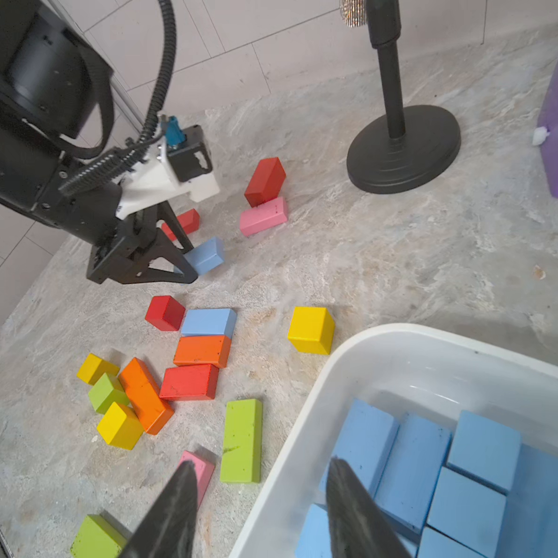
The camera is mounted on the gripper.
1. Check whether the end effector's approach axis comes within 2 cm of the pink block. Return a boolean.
true
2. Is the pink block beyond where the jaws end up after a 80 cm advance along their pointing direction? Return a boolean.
false
